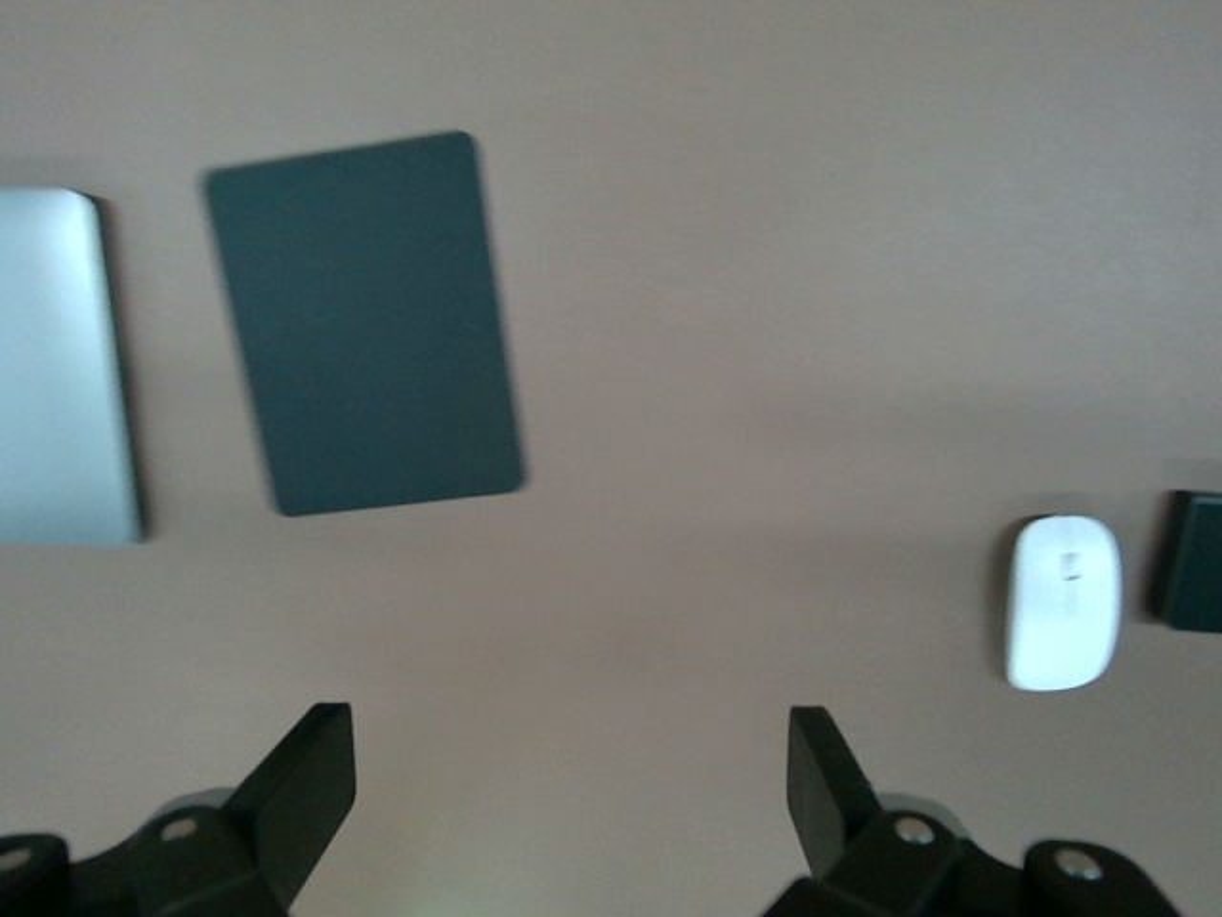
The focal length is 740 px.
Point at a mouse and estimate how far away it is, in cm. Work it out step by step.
Pixel: (1062, 621)
Opposite edges: (1009, 603), (1121, 603)
Size in pixels = 1121 − 1009 = 112 px
Physical size ≈ 6.4 cm
Depth = focal length × physical size ÷ size in pixels = 740 × 6.4 ÷ 112 = 42.3 cm
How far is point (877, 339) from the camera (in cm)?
42.4
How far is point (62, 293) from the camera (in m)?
0.426
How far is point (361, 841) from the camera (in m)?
0.508
